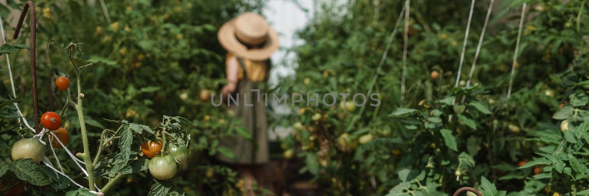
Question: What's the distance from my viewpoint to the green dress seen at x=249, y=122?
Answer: 310 centimeters

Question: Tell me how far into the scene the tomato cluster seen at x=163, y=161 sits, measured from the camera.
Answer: 141 centimeters

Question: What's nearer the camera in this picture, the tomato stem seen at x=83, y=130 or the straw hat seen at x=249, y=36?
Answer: the tomato stem

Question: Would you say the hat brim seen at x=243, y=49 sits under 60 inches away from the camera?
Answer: no

